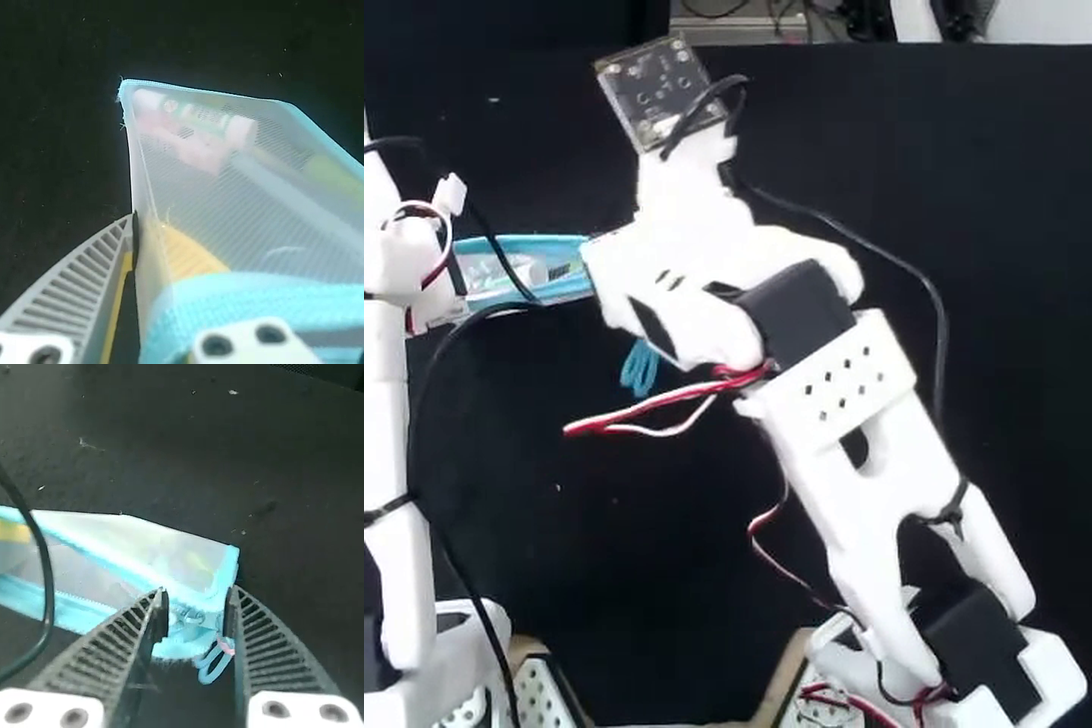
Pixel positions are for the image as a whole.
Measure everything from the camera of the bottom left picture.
- From this vantage point, how far off is the spot at pixel (82, 479)?
A. 55.9 cm
B. 36.3 cm
- B
- Tell me how far into the scene the spot at pixel (271, 594) sits, measured from the camera.
A. 29.5 cm
B. 19.9 cm
C. 43.9 cm
D. 13.4 cm
- A
- Please compute the straight-line distance between the spot at pixel (99, 432) and the spot at pixel (195, 487).
A. 12.8 cm
B. 23.3 cm
- A
